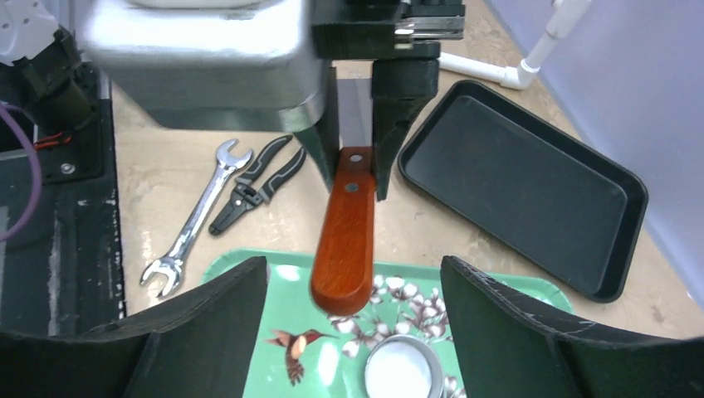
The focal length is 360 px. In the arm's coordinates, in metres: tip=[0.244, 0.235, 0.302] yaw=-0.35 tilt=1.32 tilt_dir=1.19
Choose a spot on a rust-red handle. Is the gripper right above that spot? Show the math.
Rust-red handle: pixel (343, 264)
Going straight down, the gripper lands at: (353, 267)
Error right in the picture ≈ -0.004 m
Error up in the picture ≈ 0.002 m
Picture right, in the arm's axes = (cos(yaw), sin(yaw)) = (cos(-0.35), sin(-0.35)) = (0.939, -0.343)
Picture up, in the arm's axes = (-sin(yaw), cos(yaw)) = (0.343, 0.939)
Move = error right * picture right + error up * picture up = -0.004 * (0.939, -0.343) + 0.002 * (0.343, 0.939) = (-0.003, 0.003) m
Target = tip + move = (0.244, 0.235) + (-0.003, 0.003) = (0.241, 0.238) m
Distance to move = sqrt((-0.003)^2 + 0.003^2) = 0.004 m
Lined up (within 0.02 m)? 0.004 < 0.02, so yes
